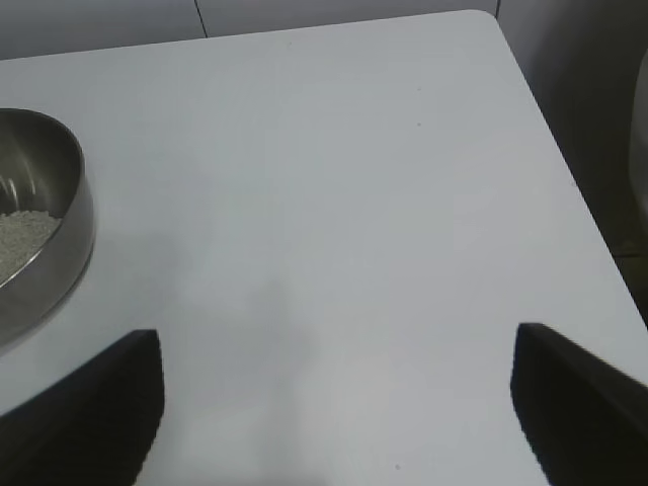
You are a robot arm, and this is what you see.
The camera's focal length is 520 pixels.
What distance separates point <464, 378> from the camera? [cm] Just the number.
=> 34.8
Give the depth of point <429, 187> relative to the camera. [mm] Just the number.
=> 455
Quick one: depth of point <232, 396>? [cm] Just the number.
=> 34.9
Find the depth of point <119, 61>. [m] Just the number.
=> 0.611
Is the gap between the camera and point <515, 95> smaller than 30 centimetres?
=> no
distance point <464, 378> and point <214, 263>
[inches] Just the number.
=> 8.2
